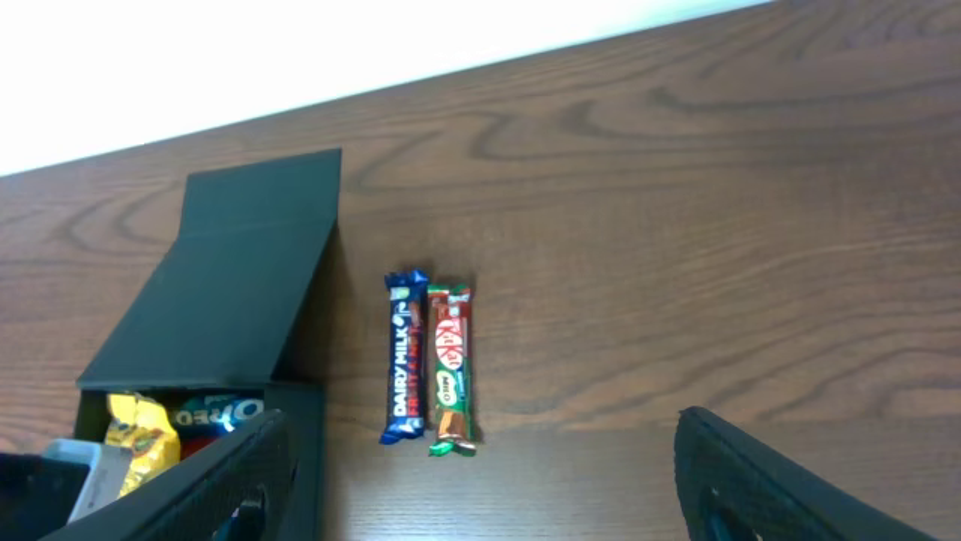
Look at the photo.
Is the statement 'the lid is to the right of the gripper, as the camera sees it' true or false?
false
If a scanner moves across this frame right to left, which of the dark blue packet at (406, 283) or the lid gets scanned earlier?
the dark blue packet
